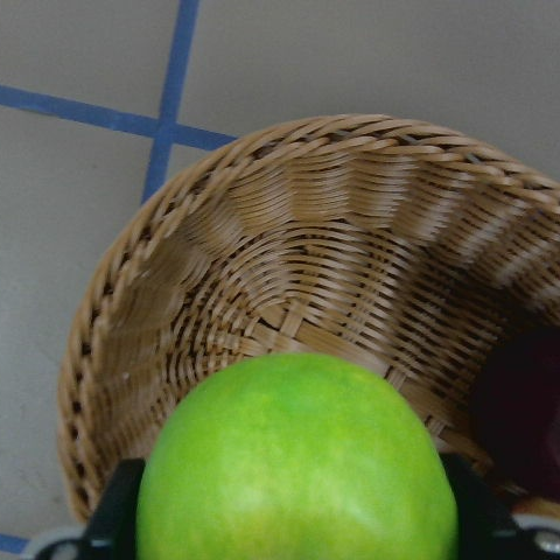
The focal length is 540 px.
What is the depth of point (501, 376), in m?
0.26
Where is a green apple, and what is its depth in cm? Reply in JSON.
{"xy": [294, 455], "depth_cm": 12.6}
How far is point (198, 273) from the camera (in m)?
0.27
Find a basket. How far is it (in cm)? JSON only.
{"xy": [379, 242], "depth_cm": 27.8}
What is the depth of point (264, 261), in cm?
27.5
